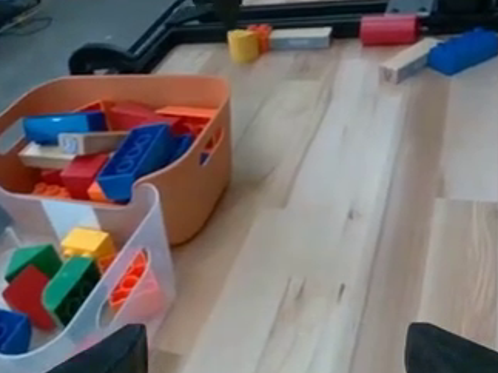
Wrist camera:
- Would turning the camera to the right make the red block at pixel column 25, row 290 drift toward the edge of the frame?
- Yes.
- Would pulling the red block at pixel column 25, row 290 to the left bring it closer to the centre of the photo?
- No.
